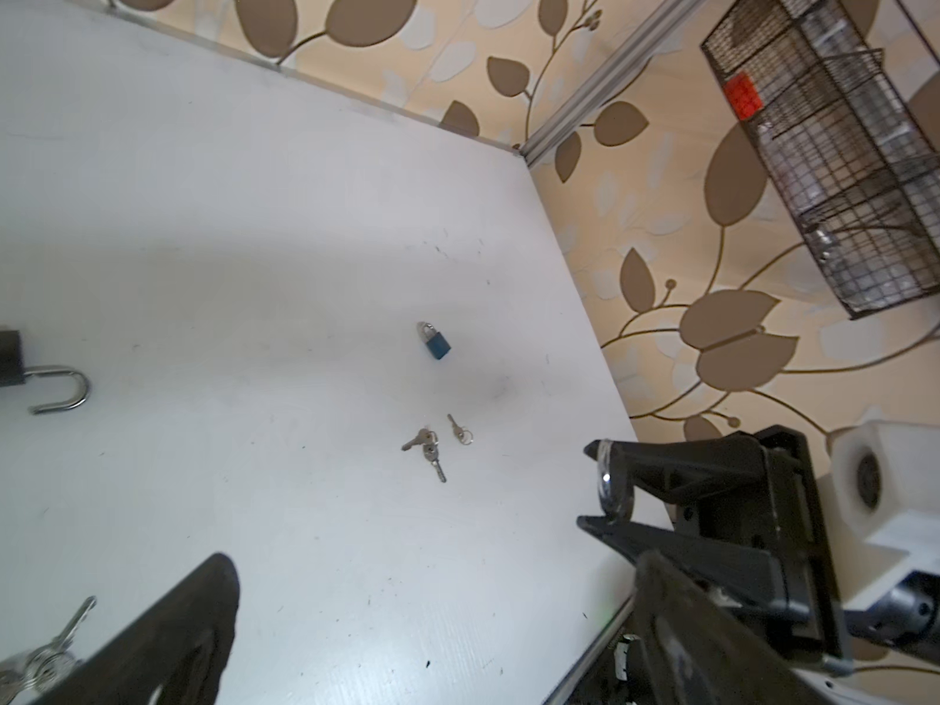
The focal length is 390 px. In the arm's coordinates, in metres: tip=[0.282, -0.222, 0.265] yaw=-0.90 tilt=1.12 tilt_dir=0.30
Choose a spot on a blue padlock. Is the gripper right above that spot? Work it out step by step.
Blue padlock: at (436, 343)
Spot straight below the gripper: (212, 591)
Error right in the image ≈ 0.173 m
Error up in the image ≈ 0.234 m
Image right, in the arm's axes = (cos(yaw), sin(yaw)) = (cos(-0.90), sin(-0.90)) = (0.622, -0.783)
Image up, in the arm's axes = (-sin(yaw), cos(yaw)) = (0.783, 0.622)
Move = error right * image right + error up * image up = 0.173 * (0.622, -0.783) + 0.234 * (0.783, 0.622) = (0.291, 0.010) m
Target = tip + move = (0.282, -0.222) + (0.291, 0.010) = (0.573, -0.212) m
Distance to move = sqrt(0.291^2 + 0.010^2) = 0.291 m
Lined up (within 0.02 m)? 0.291 >= 0.02, so no
